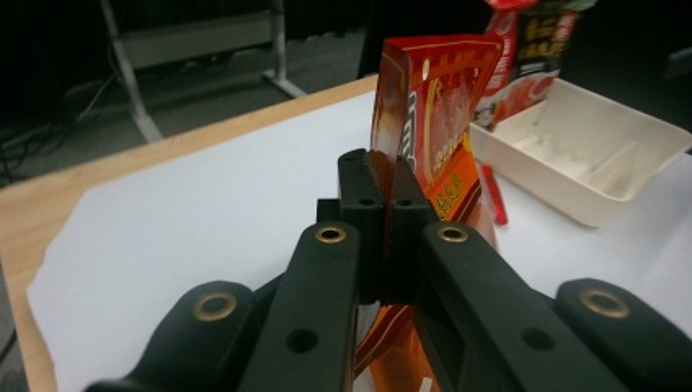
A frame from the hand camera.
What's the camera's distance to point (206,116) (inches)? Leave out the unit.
68.8

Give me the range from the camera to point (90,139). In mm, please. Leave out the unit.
1527

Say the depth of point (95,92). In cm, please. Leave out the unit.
178.3

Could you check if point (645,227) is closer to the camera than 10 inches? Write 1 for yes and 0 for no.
0

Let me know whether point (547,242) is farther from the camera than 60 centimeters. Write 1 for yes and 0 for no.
0

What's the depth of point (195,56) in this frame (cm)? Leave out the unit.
170.0

